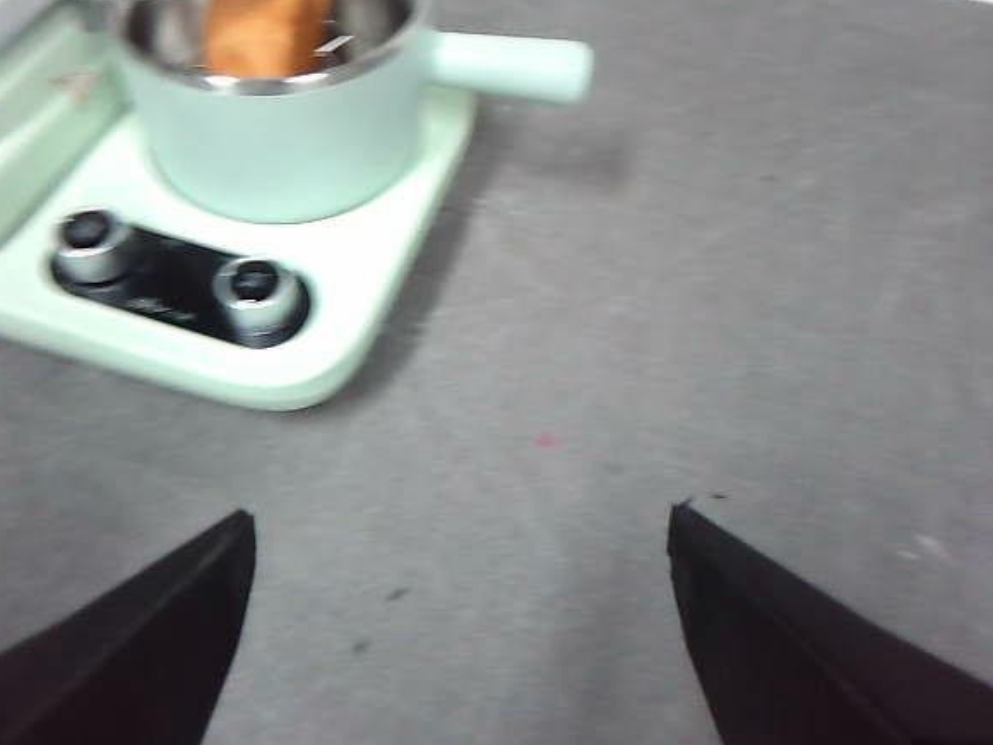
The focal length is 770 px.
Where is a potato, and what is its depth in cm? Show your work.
Position in the image: (269, 17)
Opposite edges: (202, 17), (327, 17)
Size in pixels = 327 − 202 = 125 px
Physical size ≈ 6.2 cm
Depth = focal length × physical size / size in pixels = 770 × 6.2 / 125 = 38.2 cm
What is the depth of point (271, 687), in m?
0.323
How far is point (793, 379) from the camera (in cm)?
42.7
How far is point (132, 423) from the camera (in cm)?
39.0
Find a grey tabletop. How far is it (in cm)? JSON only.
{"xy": [718, 334], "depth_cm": 44.3}
